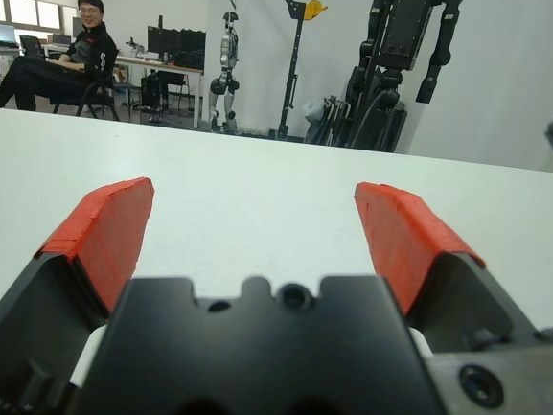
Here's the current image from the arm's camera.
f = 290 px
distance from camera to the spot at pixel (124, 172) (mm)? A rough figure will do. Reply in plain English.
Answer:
It's about 383 mm away.
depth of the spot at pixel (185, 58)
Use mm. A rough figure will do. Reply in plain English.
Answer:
It's about 3527 mm away.
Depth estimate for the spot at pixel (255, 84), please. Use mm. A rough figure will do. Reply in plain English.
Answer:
Around 3037 mm.
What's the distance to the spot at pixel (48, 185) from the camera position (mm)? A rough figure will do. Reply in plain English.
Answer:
The camera is 314 mm from the spot at pixel (48, 185).
